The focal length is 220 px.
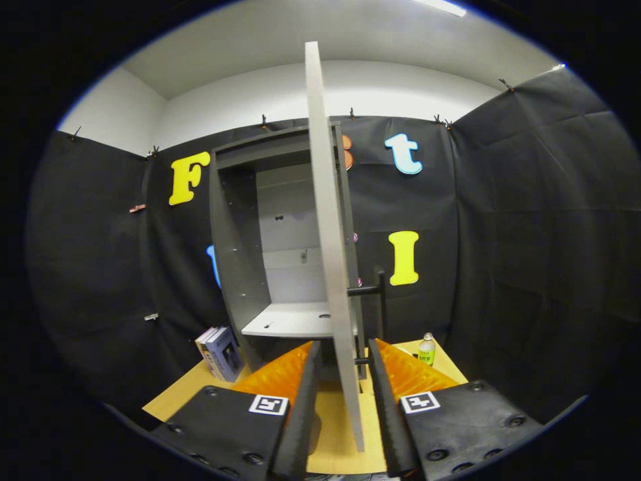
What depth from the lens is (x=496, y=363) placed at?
2.073 ft

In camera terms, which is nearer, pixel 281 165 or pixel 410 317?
pixel 281 165

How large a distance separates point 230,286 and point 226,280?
25 mm

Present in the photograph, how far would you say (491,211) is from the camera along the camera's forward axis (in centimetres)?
76.4

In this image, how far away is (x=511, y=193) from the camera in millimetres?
628

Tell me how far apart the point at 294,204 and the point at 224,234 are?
31.3 centimetres

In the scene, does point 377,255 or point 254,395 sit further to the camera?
point 377,255

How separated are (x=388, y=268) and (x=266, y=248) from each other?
58.7cm

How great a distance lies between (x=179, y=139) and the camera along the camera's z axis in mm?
1039

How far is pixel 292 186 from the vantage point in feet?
2.651

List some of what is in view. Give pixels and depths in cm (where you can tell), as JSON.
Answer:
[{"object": "grey shoe cabinet", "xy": [232, 267], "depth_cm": 61.1}, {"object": "black bar handle", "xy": [382, 298]}, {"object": "small green-labelled bottle", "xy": [426, 348], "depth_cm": 59.6}, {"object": "wooden table", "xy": [332, 435]}, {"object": "pale shelf", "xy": [293, 321], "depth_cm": 62.8}]

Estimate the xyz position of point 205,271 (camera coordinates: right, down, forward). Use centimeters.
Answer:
(-58.7, 17.2, 99.9)

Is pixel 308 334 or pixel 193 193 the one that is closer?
pixel 308 334

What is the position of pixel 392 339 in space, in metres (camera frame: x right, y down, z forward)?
(0.382, 0.625, 1.039)

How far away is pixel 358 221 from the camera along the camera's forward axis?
3.319 feet

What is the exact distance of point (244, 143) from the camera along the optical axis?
51.8cm

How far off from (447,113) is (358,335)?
57.22 inches

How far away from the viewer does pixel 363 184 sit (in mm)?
1003
